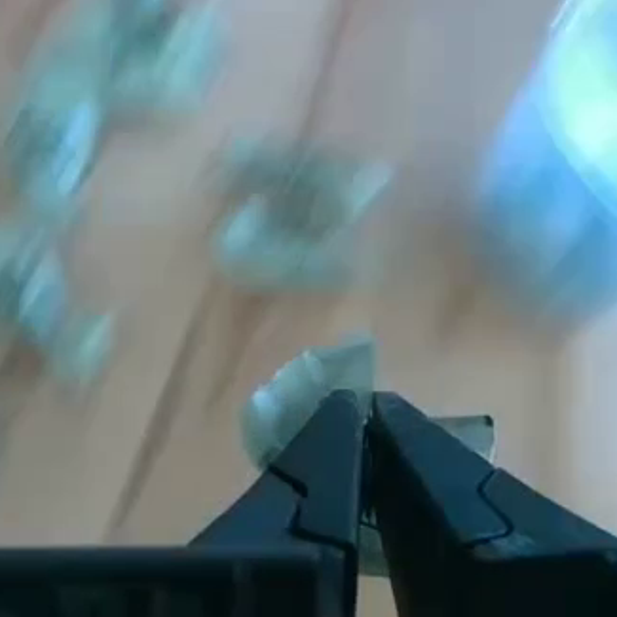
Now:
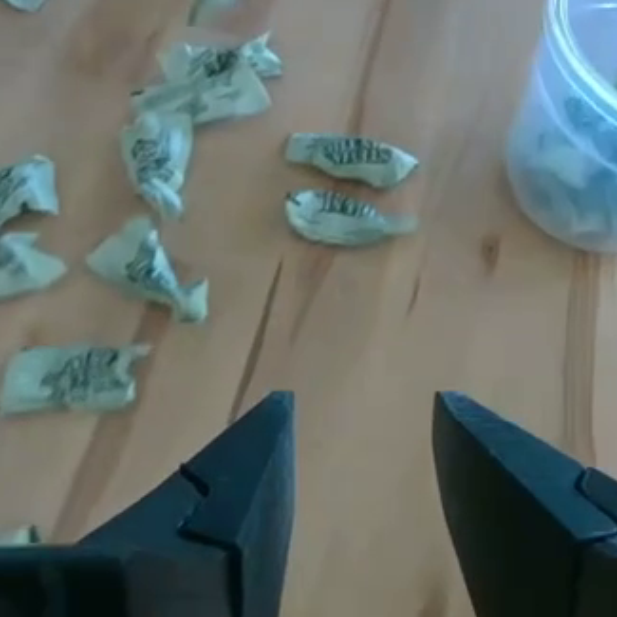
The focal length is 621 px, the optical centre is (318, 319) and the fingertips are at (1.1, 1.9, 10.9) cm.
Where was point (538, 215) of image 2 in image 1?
[513, 267]
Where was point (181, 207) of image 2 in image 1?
[72, 216]
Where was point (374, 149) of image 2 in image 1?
[331, 170]
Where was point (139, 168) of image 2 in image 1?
[18, 153]
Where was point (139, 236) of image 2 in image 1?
[12, 242]
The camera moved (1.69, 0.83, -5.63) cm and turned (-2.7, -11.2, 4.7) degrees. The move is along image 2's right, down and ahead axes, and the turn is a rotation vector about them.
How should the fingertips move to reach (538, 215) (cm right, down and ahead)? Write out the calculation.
Match in image 1: (513, 267)
Lens distortion: small
Without the rotation = (513, 267) rotated by (2.7, 11.2, -4.7) degrees = (652, 209)
Disparity in x = 652 - 538 = 114 px
Pixels from centre = 652 - 318 = 334 px
Depth = (focal length * move right - pixels from centre * move ahead) / disparity = (621 * 1.69 - 334 * (-5.63)) / 114 = (1049.49 - (-1880.42)) / 114 = 2929.91 / 114 = 25.7 cm
Right of the camera = (x - centre x) * depth / focal length = (538 - 318) * 25.7 / 621 = 9.1 cm
Down from the camera = (y - centre y) * depth / focal length = (215 - 319) * 25.7 / 621 = -4.3 cm
From the fingertips = (right, down, depth) - fingertips = (9.1, -4.3, 25.7) - (1.1, 1.9, 10.9) = (8.0, -6.2, 14.8) cm
Between the fingers? no
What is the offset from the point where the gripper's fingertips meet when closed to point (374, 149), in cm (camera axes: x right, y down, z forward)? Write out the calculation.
Match in image 1: (331, 170)
Lens distortion: small
Without the rotation = (331, 170) rotated by (2.7, 11.2, -4.7) degrees = (441, 129)
Disparity in x = 441 - 374 = 67 px
Pixels from centre = 441 - 318 = 123 px
Depth = (focal length * move right - pixels from centre * move ahead) / disparity = (621 * 1.69 - 123 * (-5.63)) / 67 = (1049.49 - (-692.49)) / 67 = 1741.98 / 67 = 26.0 cm
Right of the camera = (x - centre x) * depth / focal length = (374 - 318) * 26.0 / 621 = 2.3 cm
Down from the camera = (y - centre y) * depth / focal length = (149 - 319) * 26.0 / 621 = -7.1 cm
From the fingertips = (right, down, depth) - fingertips = (2.3, -7.1, 26.0) - (1.1, 1.9, 10.9) = (1.2, -9.0, 15.1) cm
Between the fingers? no
